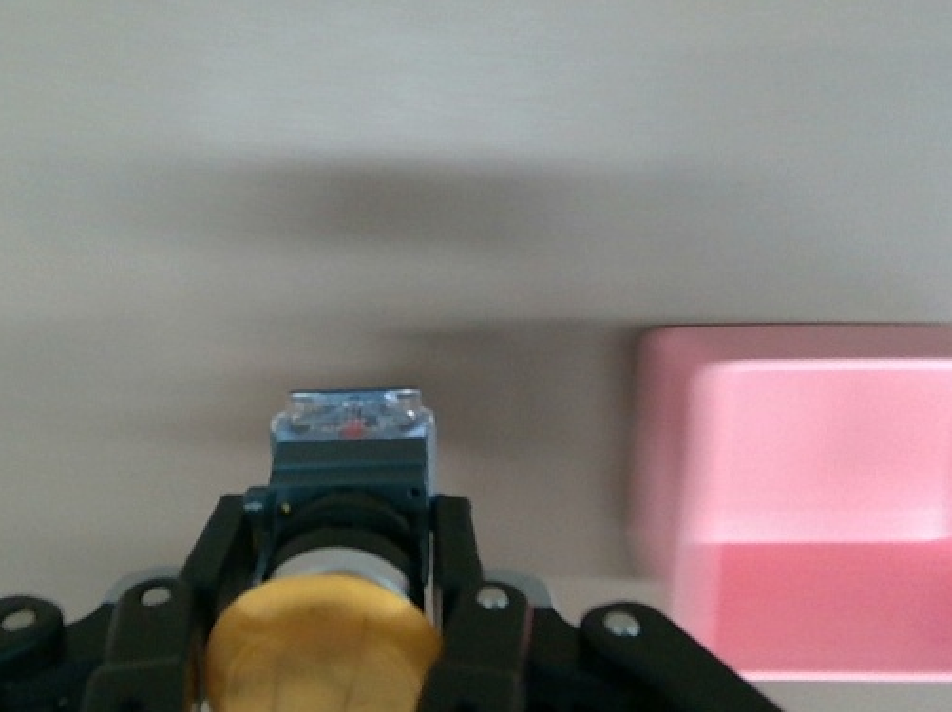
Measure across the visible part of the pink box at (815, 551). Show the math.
Actual size: about 12.2 cm
Edge pixels: (815, 325), (815, 676)
Size in the image = 676 - 325 = 351 px
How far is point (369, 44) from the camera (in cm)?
27.1
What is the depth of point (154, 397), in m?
0.294
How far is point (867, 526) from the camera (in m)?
0.304
